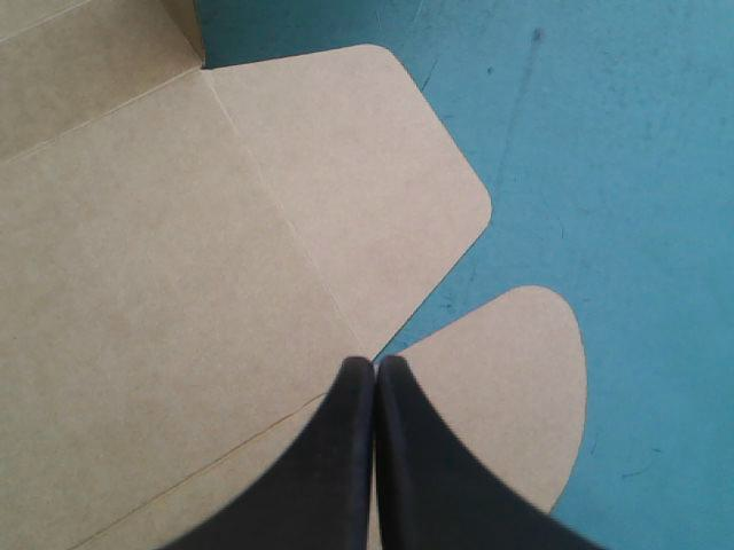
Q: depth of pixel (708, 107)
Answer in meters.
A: 0.318 metres
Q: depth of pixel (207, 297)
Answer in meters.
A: 0.280 metres
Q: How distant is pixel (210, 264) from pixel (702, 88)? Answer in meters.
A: 0.287 metres
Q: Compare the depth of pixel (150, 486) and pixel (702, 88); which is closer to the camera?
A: pixel (150, 486)
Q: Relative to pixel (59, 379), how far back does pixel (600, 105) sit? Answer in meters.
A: 0.053 metres
